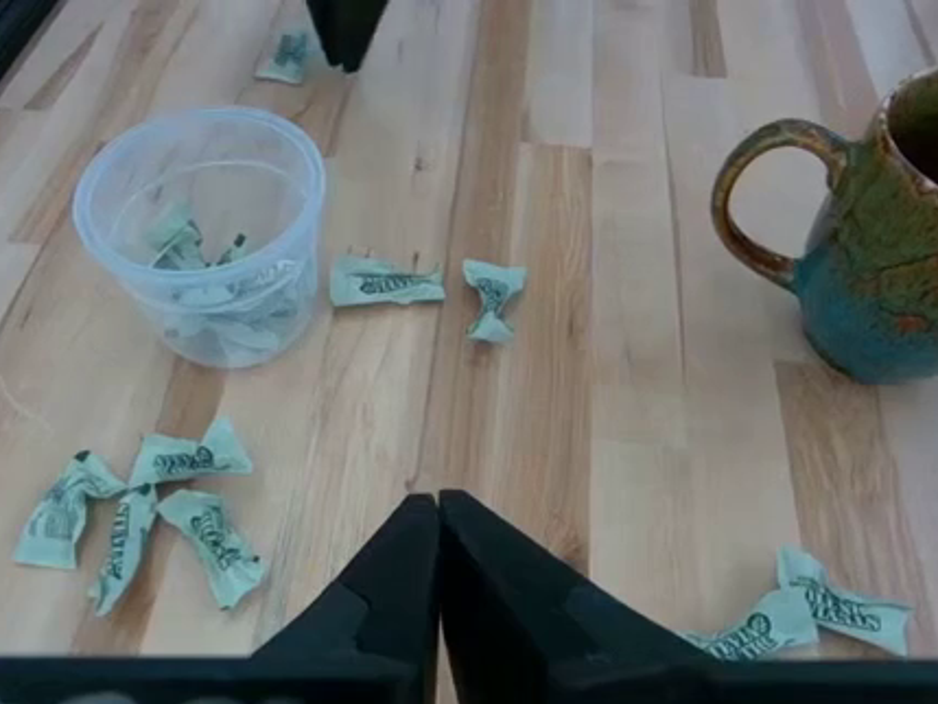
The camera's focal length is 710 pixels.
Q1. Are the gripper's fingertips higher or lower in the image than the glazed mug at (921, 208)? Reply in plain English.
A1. In the image, the gripper's fingertips appear lower than the glazed mug at (921, 208).

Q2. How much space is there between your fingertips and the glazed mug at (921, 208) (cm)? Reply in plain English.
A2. Measured from the fingertips, the glazed mug at (921, 208) is 24.9cm away.

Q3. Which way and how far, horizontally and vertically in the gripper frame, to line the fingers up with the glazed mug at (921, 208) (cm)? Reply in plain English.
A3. The in-plane displacement from the gripper axis to the glazed mug at (921, 208) amounts to 18.4cm to the right and 3.4cm up.

